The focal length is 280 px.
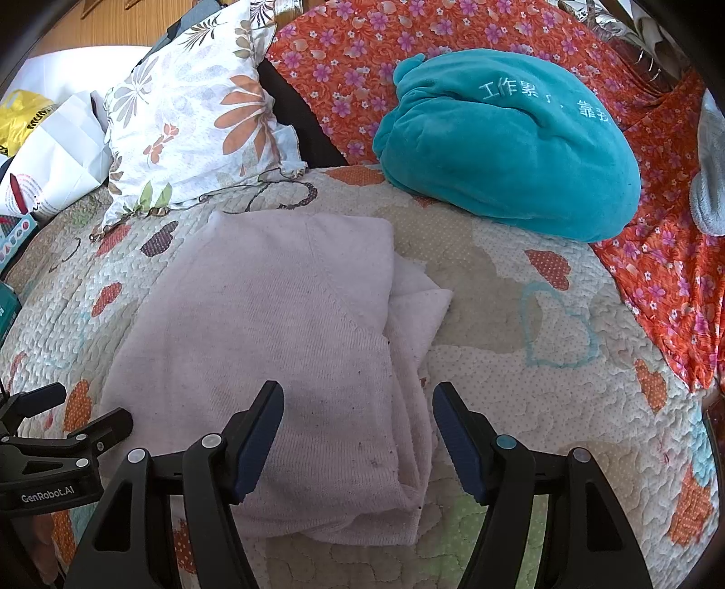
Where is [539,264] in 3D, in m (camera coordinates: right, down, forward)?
(0.189, -0.048, 0.243)

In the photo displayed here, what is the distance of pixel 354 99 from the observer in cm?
36.2

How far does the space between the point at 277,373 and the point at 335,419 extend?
3.8 centimetres

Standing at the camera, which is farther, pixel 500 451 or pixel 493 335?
pixel 493 335

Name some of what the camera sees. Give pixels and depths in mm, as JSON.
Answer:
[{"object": "pink garment", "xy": [272, 335], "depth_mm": 146}]

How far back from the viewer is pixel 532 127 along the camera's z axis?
20.4cm

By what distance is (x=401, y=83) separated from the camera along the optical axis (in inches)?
10.74

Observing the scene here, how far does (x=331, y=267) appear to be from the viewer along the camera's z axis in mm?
200

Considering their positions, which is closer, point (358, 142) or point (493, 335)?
point (493, 335)

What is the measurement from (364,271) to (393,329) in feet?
0.167

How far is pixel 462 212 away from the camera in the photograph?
0.950 feet

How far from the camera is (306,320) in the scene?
153mm

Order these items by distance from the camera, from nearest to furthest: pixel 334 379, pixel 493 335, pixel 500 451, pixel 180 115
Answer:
pixel 500 451 < pixel 334 379 < pixel 493 335 < pixel 180 115

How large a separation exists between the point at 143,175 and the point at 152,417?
0.454 metres

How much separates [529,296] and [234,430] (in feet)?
0.810

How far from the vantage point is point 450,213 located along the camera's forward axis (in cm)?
28.9

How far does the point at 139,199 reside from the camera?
13.89 inches

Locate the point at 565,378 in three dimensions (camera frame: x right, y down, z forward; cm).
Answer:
(15.9, 5.2, 16.6)
